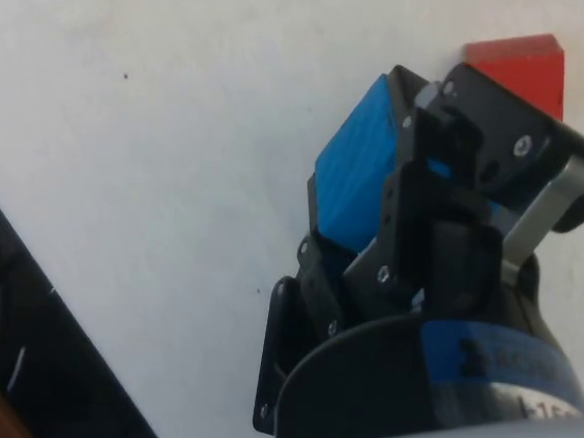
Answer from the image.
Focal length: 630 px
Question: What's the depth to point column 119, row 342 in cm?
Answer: 55.5 cm.

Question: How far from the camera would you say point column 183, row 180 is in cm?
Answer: 46.6 cm.

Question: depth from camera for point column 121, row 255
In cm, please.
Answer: 51.2 cm.

